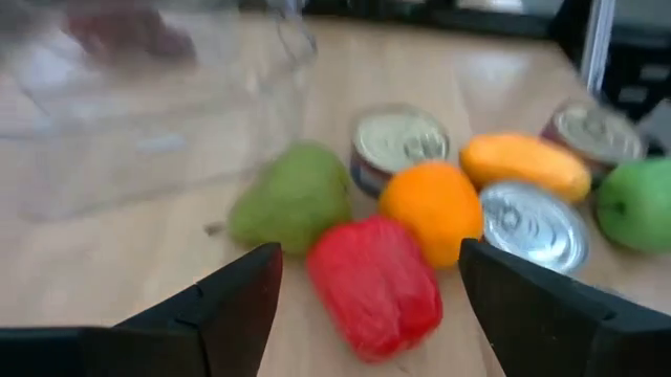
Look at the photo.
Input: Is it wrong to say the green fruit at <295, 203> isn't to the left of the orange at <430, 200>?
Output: Yes
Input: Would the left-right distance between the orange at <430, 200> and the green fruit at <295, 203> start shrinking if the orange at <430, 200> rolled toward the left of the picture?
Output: Yes
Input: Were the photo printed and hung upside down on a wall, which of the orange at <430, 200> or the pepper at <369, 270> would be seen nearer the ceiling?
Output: The pepper
